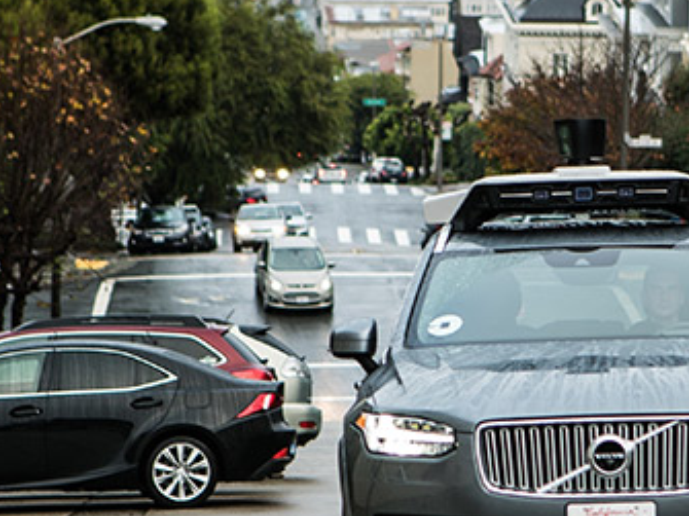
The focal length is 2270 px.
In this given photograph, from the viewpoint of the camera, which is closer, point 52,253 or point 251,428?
point 251,428

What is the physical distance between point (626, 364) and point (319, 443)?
835 inches

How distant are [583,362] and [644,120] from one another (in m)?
64.5

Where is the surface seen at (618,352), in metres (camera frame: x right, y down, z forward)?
(1.16, 0.40, 9.61)

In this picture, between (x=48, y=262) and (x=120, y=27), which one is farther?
(x=120, y=27)

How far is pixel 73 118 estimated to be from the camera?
4296 cm

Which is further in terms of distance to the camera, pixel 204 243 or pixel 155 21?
pixel 204 243

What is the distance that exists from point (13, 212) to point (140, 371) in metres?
21.6

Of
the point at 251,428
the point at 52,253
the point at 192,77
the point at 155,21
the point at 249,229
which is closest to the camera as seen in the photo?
the point at 251,428

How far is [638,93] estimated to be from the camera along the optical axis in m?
75.3

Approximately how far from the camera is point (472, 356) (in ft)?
32.0

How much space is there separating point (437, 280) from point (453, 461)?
1778 millimetres

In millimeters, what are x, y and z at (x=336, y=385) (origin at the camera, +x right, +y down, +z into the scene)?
(-147, 2279, 40517)

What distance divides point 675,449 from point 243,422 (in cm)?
1098

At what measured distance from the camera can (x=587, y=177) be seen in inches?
428

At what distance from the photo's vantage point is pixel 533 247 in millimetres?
10570

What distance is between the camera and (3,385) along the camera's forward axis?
1934 cm

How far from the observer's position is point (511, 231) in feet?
35.5

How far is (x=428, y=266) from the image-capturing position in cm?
1053

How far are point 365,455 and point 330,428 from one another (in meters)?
24.6

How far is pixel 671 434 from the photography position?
8.79m

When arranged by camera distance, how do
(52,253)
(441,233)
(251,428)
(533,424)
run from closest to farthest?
(533,424) → (441,233) → (251,428) → (52,253)

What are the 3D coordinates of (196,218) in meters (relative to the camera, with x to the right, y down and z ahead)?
(-4.56, -1.20, 69.88)
